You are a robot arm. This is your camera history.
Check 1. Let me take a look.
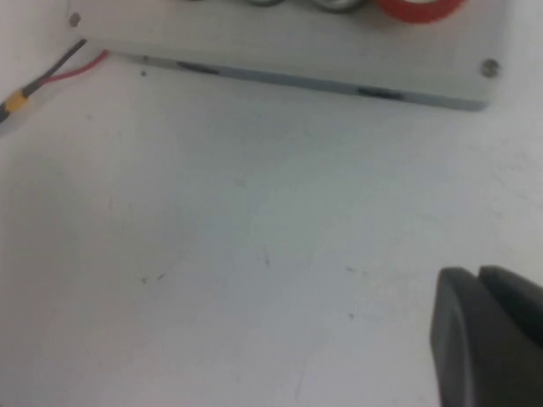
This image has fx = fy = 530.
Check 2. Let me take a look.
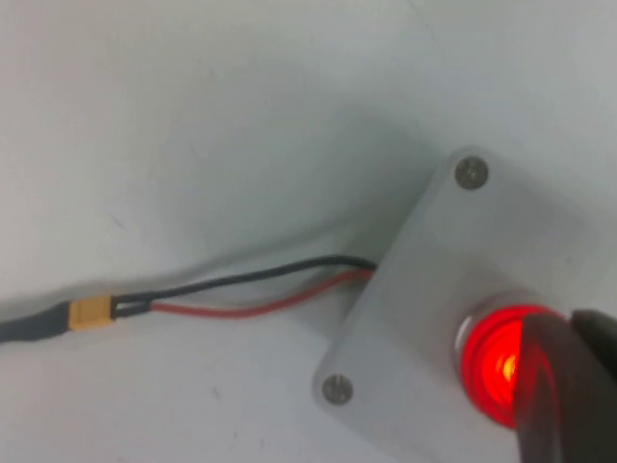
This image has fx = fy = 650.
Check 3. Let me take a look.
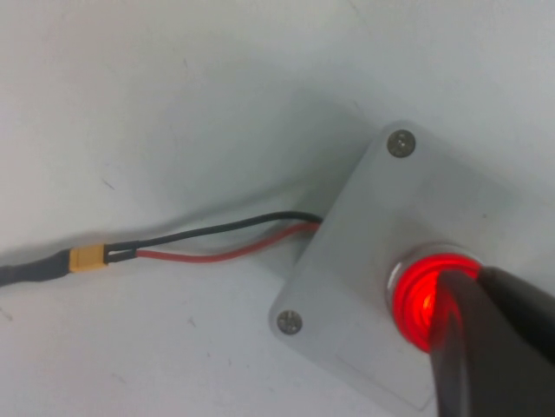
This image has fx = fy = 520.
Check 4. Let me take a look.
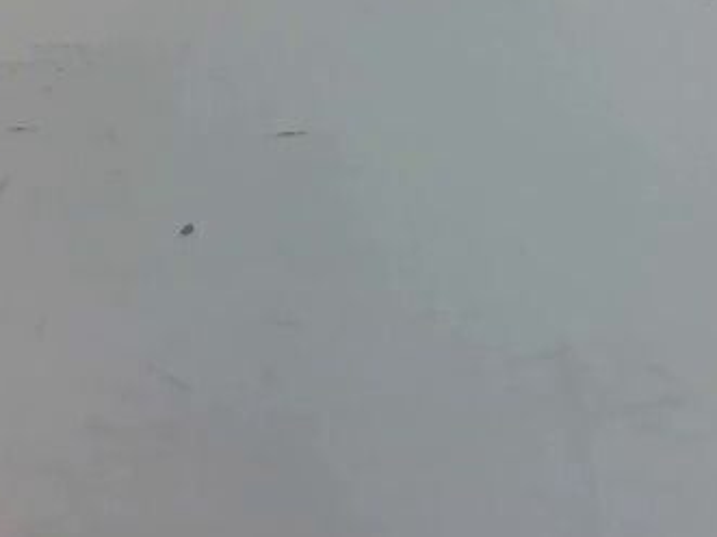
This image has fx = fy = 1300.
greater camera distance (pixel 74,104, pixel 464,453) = pixel 74,104
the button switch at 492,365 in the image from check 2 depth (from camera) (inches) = 5.3
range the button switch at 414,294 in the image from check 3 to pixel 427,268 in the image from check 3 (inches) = 0.3
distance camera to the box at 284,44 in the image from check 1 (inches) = 9.3
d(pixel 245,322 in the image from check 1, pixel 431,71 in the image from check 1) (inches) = 6.8
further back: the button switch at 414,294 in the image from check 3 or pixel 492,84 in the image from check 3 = pixel 492,84 in the image from check 3
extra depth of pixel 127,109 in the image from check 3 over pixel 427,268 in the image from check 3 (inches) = 3.9
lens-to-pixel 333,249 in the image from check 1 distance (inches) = 11.6
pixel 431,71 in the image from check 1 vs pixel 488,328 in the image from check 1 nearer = pixel 488,328 in the image from check 1
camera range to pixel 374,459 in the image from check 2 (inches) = 8.9
